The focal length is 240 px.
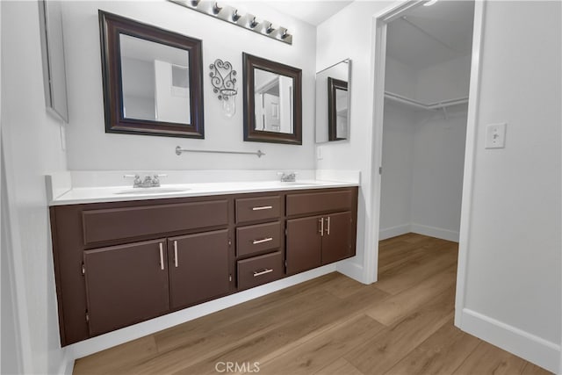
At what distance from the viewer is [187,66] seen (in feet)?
5.73

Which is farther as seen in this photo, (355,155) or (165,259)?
(355,155)

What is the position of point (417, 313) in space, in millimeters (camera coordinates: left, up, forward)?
(-906, -833, 1617)

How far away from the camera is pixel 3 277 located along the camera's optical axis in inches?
23.2

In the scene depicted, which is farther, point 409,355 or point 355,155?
point 355,155

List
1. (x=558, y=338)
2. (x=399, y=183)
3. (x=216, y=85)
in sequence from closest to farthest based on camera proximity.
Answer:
1. (x=558, y=338)
2. (x=216, y=85)
3. (x=399, y=183)

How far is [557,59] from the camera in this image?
3.66 ft

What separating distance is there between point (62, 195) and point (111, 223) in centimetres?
29

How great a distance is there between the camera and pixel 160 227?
126 cm

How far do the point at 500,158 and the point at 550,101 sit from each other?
0.31 metres

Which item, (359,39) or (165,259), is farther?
(359,39)

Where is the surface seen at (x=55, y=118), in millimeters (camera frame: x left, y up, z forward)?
(1103, 340, 1193)

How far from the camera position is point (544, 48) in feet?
3.76

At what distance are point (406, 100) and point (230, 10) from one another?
2.16m

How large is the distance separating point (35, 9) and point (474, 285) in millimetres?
2495

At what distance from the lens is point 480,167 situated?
138 centimetres

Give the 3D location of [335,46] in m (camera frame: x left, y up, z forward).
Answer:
(-0.49, 1.27, 2.20)

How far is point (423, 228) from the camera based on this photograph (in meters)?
3.40

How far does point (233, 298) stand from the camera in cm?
171

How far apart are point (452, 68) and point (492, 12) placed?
2103 millimetres

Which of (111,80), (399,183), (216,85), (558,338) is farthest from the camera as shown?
(399,183)

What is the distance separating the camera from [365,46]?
1942 millimetres

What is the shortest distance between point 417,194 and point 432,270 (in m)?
1.45
